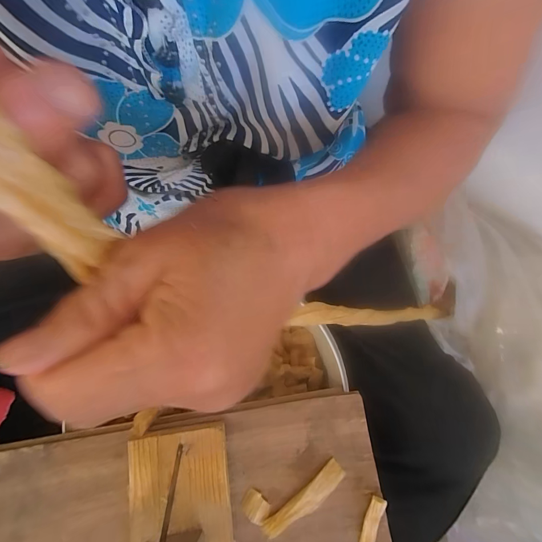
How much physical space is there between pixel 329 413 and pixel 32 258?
15.43 inches

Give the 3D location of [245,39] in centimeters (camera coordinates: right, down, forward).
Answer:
(-1.2, -11.1, 15.4)

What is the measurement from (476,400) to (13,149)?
0.420 m

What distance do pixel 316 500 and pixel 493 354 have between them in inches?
9.41

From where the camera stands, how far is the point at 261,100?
0.186 metres

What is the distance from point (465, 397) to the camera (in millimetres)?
343

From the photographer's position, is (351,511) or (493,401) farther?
(493,401)

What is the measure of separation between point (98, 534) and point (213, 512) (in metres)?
0.112

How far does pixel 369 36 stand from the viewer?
0.157 meters

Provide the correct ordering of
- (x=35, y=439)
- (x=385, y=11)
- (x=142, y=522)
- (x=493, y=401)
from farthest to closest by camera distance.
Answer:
(x=493, y=401) > (x=35, y=439) > (x=142, y=522) > (x=385, y=11)

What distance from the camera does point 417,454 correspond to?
341 millimetres

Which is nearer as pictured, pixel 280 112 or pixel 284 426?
pixel 280 112

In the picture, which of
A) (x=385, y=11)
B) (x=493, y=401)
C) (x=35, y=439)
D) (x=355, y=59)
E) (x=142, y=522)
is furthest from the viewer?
(x=493, y=401)

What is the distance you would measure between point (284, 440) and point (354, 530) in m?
0.103

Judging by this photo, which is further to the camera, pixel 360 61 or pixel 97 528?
pixel 97 528

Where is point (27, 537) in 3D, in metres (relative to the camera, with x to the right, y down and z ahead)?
(-0.222, 0.243, 0.293)

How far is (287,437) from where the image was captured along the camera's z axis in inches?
12.63

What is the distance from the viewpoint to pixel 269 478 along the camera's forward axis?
31.0 cm

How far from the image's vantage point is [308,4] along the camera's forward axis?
14.5 cm

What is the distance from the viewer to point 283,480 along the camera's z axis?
0.311 meters

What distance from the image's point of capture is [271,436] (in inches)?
12.61

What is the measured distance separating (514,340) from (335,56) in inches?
13.38

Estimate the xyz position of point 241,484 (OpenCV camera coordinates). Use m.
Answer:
(-0.028, 0.205, 0.308)
